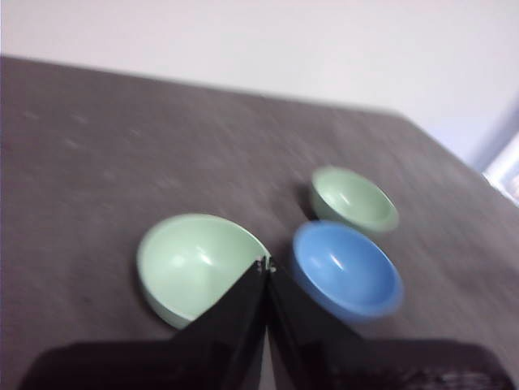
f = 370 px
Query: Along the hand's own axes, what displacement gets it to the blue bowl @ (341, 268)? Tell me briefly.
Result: Move 4.1 inches right, 7.7 inches down and 12.6 inches forward.
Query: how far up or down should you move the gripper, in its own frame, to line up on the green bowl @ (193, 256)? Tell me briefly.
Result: It's 5.5 inches down in the gripper's frame.
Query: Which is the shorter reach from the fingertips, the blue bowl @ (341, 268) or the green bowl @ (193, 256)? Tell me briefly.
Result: Looks like the green bowl.
